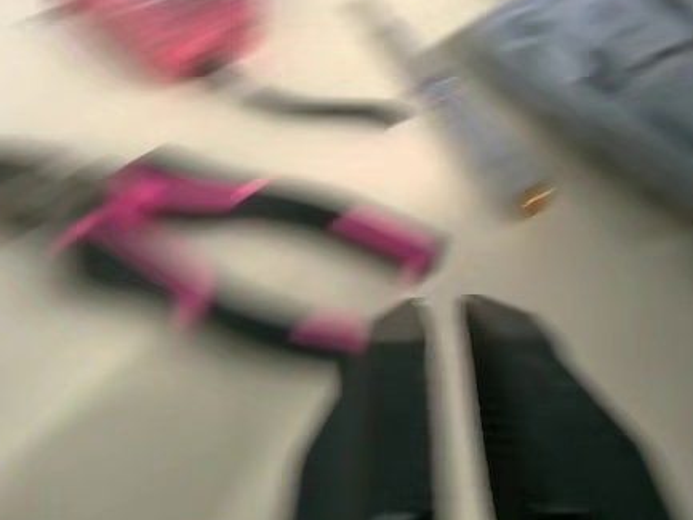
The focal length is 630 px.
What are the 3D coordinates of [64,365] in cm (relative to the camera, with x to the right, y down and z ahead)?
(-6.8, 2.5, 15.6)

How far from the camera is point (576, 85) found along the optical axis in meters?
0.227

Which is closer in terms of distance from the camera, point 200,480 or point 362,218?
point 200,480

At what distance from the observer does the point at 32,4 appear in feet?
0.774

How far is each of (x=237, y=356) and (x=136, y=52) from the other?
0.412 feet

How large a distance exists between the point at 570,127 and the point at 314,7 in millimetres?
113

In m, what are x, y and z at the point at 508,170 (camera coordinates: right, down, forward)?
(0.056, -0.031, 0.213)

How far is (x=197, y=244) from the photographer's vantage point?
0.589ft

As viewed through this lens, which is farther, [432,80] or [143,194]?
[432,80]

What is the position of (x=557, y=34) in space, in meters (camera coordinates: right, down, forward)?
(0.084, -0.090, 0.244)

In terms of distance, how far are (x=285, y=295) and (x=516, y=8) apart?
0.523ft

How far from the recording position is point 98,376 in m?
0.155

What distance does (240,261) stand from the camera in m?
0.179

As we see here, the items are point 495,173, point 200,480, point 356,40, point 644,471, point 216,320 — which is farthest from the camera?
point 356,40

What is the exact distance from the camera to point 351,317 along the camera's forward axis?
17.3 centimetres

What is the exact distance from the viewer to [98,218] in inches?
6.63

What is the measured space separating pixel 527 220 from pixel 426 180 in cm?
3.5

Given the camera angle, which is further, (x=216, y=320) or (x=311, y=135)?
(x=311, y=135)

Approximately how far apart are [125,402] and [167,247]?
1.70 inches

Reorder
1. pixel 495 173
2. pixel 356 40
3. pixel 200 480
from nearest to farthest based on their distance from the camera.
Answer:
1. pixel 200 480
2. pixel 495 173
3. pixel 356 40

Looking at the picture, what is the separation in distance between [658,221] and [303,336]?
0.129 metres

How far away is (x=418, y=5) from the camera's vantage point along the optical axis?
0.869 feet

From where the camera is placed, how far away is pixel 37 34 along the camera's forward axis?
0.742 feet
